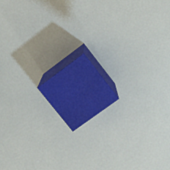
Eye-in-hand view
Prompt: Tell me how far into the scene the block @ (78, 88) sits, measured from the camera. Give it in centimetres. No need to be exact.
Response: 20 centimetres.

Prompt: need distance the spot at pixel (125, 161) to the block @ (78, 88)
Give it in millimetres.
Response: 72 millimetres.

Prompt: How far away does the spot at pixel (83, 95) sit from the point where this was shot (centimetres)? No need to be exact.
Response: 20 centimetres.

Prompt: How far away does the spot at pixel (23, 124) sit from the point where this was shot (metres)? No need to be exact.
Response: 0.24 metres.

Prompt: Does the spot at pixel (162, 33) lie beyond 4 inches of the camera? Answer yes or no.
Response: Yes.

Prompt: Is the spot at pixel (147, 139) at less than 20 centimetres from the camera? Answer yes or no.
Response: No.

